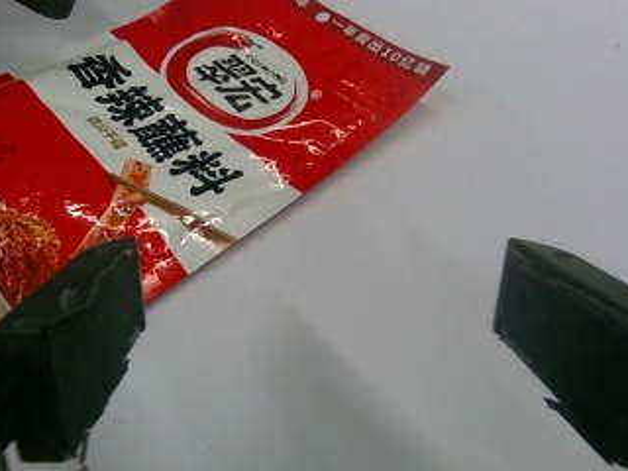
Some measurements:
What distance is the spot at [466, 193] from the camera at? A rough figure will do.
~0.20m.
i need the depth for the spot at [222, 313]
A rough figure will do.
~0.16m.
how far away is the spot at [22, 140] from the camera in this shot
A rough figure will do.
~0.17m.
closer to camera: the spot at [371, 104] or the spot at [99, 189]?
The spot at [99, 189].
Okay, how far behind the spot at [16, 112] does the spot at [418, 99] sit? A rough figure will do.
~0.04m.
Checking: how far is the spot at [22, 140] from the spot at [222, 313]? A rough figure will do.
~0.11m.
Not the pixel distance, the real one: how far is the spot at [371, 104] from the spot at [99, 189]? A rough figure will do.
~0.13m.
